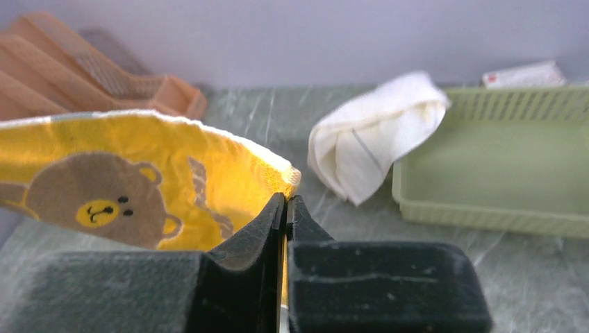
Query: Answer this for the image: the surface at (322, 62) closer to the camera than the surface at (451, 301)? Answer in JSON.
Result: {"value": false}
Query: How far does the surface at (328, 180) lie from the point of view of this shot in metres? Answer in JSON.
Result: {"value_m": 0.503}
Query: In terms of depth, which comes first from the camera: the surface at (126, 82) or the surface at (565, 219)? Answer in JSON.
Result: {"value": "surface at (565, 219)"}
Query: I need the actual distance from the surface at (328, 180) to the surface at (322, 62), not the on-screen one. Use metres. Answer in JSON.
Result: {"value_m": 0.272}
